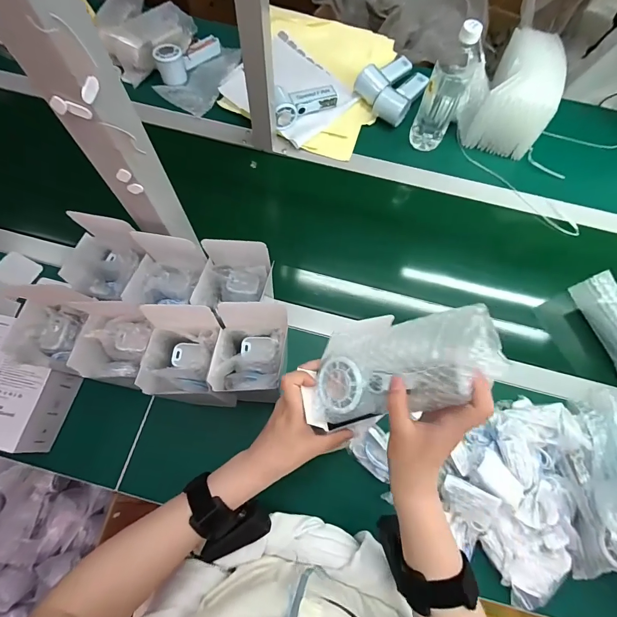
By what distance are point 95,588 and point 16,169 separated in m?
1.52

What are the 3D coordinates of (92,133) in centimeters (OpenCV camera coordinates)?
(-16.3, -13.2, 26.8)

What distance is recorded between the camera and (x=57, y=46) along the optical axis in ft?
0.67

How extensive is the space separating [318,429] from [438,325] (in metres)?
0.16

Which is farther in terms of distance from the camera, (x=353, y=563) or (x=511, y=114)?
(x=511, y=114)

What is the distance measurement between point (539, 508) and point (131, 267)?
61.5 centimetres

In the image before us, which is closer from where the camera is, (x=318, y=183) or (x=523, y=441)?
(x=523, y=441)

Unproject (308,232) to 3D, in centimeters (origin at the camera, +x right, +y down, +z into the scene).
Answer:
(0.1, -23.4, 109.0)

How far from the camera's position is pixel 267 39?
52.8cm

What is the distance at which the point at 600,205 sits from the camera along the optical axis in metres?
0.86

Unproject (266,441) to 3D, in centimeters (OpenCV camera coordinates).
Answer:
(-4.3, 13.6, 36.3)

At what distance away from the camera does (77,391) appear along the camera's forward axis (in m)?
0.54

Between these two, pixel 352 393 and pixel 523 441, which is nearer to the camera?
pixel 352 393

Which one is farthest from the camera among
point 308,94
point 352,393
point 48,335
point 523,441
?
point 308,94

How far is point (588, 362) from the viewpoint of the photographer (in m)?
0.63

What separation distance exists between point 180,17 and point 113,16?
138 millimetres

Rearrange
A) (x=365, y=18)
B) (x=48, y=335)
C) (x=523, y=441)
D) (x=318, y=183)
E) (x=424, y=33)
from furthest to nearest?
(x=365, y=18) → (x=424, y=33) → (x=318, y=183) → (x=523, y=441) → (x=48, y=335)

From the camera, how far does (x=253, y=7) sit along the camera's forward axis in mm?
474

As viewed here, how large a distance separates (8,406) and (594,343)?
914 mm

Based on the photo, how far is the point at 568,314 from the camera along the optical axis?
2.138ft

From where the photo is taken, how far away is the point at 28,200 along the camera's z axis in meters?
1.36

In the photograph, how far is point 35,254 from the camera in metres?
0.94

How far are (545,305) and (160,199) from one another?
0.70m
